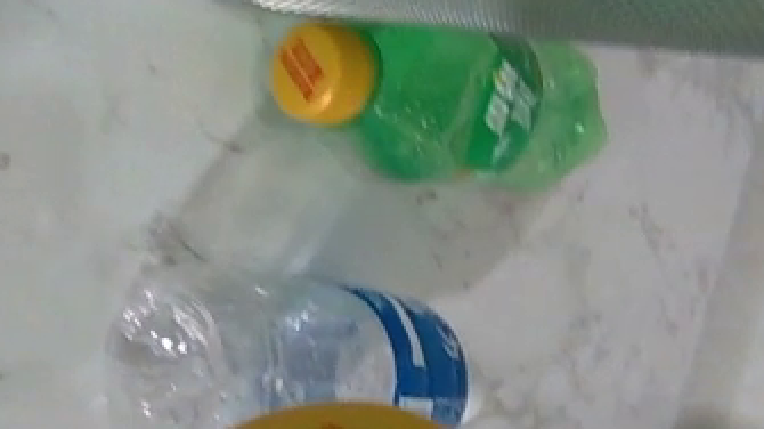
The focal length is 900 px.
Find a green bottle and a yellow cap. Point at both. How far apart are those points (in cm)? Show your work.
Green bottle: pixel (441, 103), depth ≈ 28.9 cm
Yellow cap: pixel (324, 67), depth ≈ 26.2 cm
Gap in the image plane ≈ 4.0 cm
Depth gap = 28.9 - 26.2 = 2.7 cm
Straight-line distance = √(gap in the image plane² + depth gap²) = √(4.0² + 2.7²) = 4.8 cm
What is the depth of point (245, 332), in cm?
28.5
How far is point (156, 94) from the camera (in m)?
0.269
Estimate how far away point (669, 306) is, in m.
0.627
